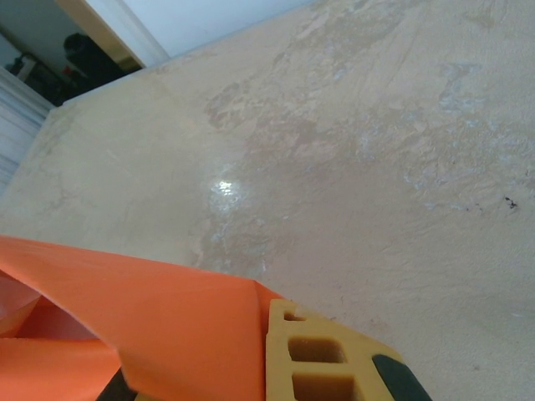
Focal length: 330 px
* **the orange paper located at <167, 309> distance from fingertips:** 31 mm
